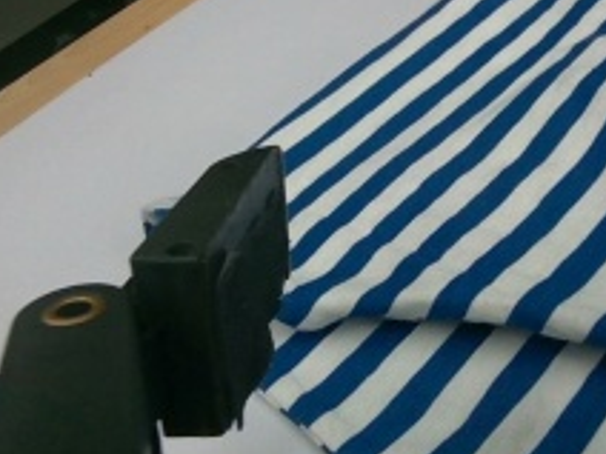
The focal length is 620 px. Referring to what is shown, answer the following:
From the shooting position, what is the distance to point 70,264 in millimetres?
254

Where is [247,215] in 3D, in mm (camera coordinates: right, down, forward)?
(-7, -2, 91)

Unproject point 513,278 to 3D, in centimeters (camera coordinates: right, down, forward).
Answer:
(5.6, 1.4, 16.0)

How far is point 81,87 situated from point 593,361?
29.4 centimetres

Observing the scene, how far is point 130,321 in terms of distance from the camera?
7.4 cm

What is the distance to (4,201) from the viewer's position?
0.30 m

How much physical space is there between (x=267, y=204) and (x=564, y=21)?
19.2 cm

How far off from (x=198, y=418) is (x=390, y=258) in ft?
0.36

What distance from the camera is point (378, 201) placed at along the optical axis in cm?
20.3

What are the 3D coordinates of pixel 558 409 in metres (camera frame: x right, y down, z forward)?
(0.063, 0.045, 0.145)

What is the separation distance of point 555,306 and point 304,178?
0.343 ft

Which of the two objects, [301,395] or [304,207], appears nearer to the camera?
[301,395]

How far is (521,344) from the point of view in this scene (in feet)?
0.53

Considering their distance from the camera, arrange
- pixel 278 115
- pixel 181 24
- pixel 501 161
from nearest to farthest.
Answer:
pixel 501 161
pixel 278 115
pixel 181 24

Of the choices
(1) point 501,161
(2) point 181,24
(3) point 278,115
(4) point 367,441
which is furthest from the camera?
(2) point 181,24

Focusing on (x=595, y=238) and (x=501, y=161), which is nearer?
(x=595, y=238)

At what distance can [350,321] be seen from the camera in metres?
0.19

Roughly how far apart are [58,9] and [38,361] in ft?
5.80

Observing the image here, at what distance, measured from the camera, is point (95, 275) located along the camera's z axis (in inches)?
9.60

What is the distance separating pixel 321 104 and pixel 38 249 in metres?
0.13

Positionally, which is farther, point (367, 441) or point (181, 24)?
point (181, 24)

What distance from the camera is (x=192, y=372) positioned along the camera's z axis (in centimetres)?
7.9

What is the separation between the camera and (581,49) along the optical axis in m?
0.22
